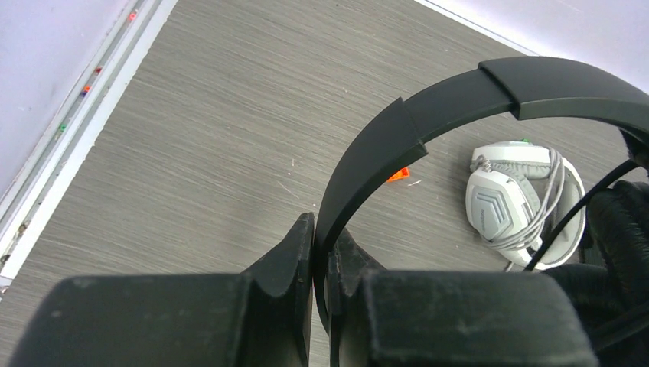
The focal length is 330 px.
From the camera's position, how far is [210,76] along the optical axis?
469mm

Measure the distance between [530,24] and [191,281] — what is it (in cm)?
74.3

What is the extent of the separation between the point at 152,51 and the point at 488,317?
536mm

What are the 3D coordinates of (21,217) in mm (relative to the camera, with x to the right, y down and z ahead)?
(-364, 38, 394)

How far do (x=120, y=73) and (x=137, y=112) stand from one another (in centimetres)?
6.9

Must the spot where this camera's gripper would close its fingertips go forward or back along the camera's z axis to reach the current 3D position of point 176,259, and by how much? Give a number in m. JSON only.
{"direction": "forward", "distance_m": 0.256}

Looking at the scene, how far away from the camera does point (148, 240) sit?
403 mm

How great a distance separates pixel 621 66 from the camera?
2.012ft

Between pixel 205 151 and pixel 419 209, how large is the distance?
31.6 cm

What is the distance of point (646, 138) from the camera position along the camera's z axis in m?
0.10

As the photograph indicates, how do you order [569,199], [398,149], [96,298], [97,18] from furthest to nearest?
[569,199], [97,18], [398,149], [96,298]

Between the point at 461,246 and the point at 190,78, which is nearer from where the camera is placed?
the point at 190,78

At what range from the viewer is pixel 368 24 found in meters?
0.55

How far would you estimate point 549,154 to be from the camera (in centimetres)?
45.8

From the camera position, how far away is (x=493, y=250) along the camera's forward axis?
0.51 m

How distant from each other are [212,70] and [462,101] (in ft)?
1.48

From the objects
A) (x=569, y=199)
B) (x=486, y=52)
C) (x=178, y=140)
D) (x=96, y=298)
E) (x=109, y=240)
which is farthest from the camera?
(x=486, y=52)

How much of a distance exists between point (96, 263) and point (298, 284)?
0.40 metres

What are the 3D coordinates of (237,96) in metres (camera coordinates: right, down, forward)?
(-0.123, -0.127, 0.471)

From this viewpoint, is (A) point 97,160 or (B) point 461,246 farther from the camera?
(B) point 461,246

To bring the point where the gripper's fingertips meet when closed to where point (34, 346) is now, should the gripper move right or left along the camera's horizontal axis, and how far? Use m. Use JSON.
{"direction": "left", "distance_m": 0.024}

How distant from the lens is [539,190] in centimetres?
45.3

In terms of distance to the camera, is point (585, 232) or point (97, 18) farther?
point (585, 232)

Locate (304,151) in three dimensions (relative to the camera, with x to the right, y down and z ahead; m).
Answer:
(-0.029, -0.049, 0.474)

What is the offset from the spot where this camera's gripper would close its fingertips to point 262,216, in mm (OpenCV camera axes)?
(-79, 24, 291)

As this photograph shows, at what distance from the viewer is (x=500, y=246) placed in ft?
1.48

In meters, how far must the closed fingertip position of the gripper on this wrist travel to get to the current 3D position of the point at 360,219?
0.33
